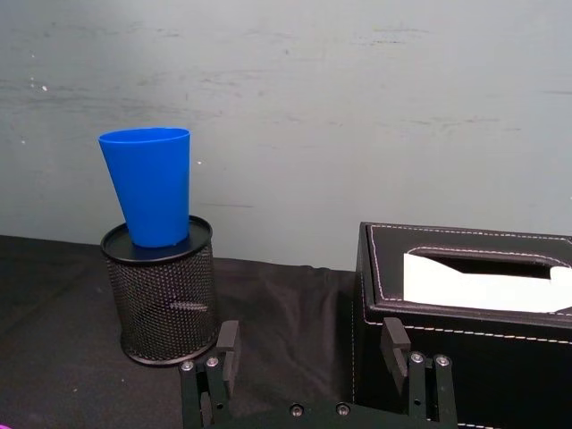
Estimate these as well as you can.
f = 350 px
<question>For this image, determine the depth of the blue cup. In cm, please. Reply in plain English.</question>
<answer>Around 22.9 centimeters.</answer>
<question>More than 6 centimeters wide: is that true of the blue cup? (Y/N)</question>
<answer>N</answer>
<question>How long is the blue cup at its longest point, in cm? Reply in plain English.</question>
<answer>Roughly 9.3 centimeters.</answer>
